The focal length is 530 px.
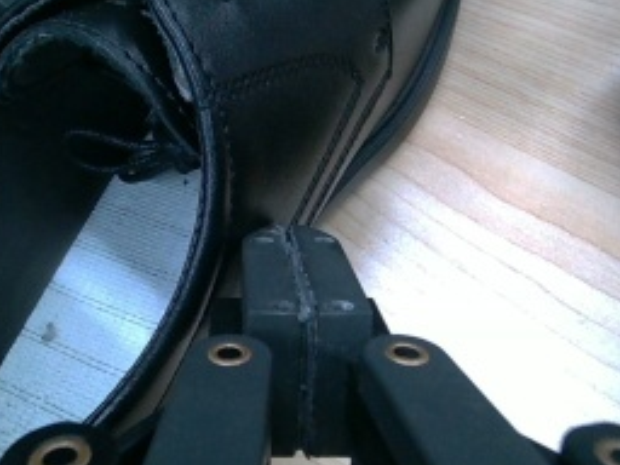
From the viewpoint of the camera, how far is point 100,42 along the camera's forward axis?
0.359 feet

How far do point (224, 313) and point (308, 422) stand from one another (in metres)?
0.022

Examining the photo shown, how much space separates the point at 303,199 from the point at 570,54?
126mm

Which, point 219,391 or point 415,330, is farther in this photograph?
point 415,330

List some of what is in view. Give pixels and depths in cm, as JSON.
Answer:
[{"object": "grey insole", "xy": [83, 325], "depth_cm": 17.5}]

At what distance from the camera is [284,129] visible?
4.33 inches

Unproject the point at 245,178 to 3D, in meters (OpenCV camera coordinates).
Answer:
(-0.013, -0.011, 0.102)

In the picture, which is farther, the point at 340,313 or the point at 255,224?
the point at 255,224

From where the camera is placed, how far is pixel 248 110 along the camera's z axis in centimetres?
9.7

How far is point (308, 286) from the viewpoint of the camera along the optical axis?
0.087m

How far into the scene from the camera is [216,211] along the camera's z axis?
95 millimetres

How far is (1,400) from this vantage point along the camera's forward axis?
0.165m

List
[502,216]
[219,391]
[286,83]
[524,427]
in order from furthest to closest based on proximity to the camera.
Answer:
[502,216], [524,427], [286,83], [219,391]

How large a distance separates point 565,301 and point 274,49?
11.8 cm

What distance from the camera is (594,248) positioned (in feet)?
0.562

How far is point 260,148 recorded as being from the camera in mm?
103

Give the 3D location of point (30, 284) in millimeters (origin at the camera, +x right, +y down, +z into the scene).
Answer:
(-98, 18, 174)

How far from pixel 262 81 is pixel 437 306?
0.098 m
